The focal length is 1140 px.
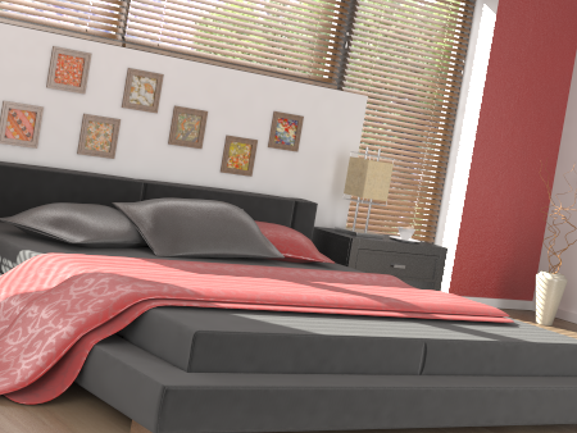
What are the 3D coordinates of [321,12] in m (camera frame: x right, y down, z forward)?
(0.19, -1.19, 6.56)

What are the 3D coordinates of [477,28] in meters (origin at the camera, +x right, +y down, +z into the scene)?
(1.22, -1.21, 7.25)

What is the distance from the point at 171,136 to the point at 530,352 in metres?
2.37

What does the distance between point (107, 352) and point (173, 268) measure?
977 millimetres

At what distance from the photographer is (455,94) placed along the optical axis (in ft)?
23.9

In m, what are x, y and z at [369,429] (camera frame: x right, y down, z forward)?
(0.27, 0.70, 3.79)

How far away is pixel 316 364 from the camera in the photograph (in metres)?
3.61

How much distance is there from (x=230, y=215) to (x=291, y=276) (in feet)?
2.10

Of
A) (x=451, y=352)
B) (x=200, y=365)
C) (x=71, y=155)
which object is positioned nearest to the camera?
(x=200, y=365)

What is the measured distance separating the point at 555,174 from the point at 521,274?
0.72 meters

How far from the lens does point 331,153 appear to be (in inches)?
253

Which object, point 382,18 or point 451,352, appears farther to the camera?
point 382,18

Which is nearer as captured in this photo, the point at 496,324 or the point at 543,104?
the point at 496,324

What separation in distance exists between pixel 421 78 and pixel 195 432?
437 cm

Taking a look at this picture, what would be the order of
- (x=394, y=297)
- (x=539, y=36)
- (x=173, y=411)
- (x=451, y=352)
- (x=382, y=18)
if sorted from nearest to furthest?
(x=173, y=411) → (x=451, y=352) → (x=394, y=297) → (x=382, y=18) → (x=539, y=36)

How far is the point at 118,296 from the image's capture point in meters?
3.63

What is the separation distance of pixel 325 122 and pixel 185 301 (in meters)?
2.84

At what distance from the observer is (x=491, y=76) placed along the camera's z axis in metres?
7.19

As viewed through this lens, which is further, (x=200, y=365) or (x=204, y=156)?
(x=204, y=156)

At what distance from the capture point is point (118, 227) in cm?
489

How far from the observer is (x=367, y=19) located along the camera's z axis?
685 cm

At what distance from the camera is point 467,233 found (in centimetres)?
728

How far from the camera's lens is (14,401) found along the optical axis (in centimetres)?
342
